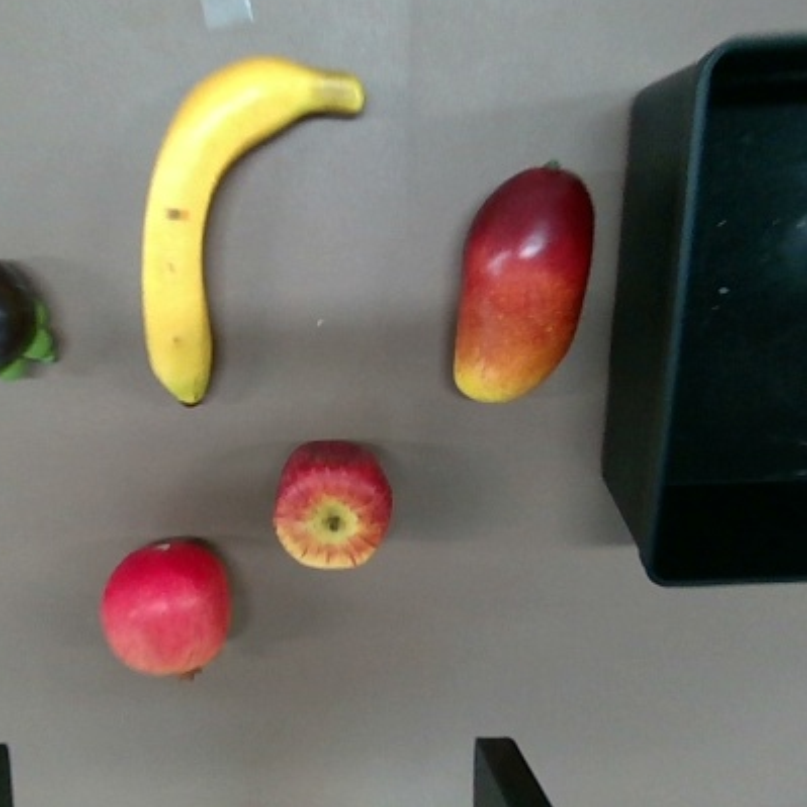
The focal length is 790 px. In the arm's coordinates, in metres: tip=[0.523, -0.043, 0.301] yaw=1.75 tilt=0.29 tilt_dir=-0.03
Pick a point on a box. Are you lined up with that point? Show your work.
Box: pixel (769, 452)
Going straight down, the gripper lands at: (311, 372)
Gap right in the picture ≈ 0.271 m
Gap up in the picture ≈ -0.049 m
Picture right, in the arm's axes = (cos(yaw), sin(yaw)) = (cos(1.75), sin(1.75)) = (-0.178, 0.984)
Picture up, in the arm's axes = (-sin(yaw), cos(yaw)) = (-0.984, -0.178)
Move = gap right × picture right + gap up × picture up = 0.271 × (-0.178, 0.984) + (-0.049) × (-0.984, -0.178) = (0.000, 0.275) m
Target = tip + move = (0.523, -0.043) + (0.000, 0.275) = (0.523, 0.232) m
Length of the move = √(0.000² + 0.275²) = 0.275 m
Lined up (within 0.02 m)? 0.275 ≥ 0.02, so no
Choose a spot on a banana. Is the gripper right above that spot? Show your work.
Banana: pixel (247, 100)
Going straight down, the gripper lands at: (311, 372)
Gap right in the picture ≈ -0.028 m
Gap up in the picture ≈ 0.143 m
Picture right, in the arm's axes = (cos(yaw), sin(yaw)) = (cos(1.75), sin(1.75)) = (-0.178, 0.984)
Picture up, in the arm's axes = (-sin(yaw), cos(yaw)) = (-0.984, -0.178)
Move = gap right × picture right + gap up × picture up = -0.028 × (-0.178, 0.984) + 0.143 × (-0.984, -0.178) = (-0.136, -0.053) m
Target = tip + move = (0.523, -0.043) + (-0.136, -0.053) = (0.387, -0.096) m
Length of the move = √((-0.136)² + (-0.053)²) = 0.146 m
Lined up (within 0.02 m)? 0.146 ≥ 0.02, so no
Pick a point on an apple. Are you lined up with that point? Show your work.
Apple: pixel (334, 502)
Going straight down, the gripper lands at: (311, 372)
Gap right in the picture ≈ 0.014 m
Gap up in the picture ≈ -0.055 m
Picture right, in the arm's axes = (cos(yaw), sin(yaw)) = (cos(1.75), sin(1.75)) = (-0.178, 0.984)
Picture up, in the arm's axes = (-sin(yaw), cos(yaw)) = (-0.984, -0.178)
Move = gap right × picture right + gap up × picture up = 0.014 × (-0.178, 0.984) + (-0.055) × (-0.984, -0.178) = (0.052, 0.024) m
Target = tip + move = (0.523, -0.043) + (0.052, 0.024) = (0.575, -0.019) m
Length of the move = √(0.052² + 0.024²) = 0.057 m
Lined up (within 0.02 m)? 0.057 ≥ 0.02, so no
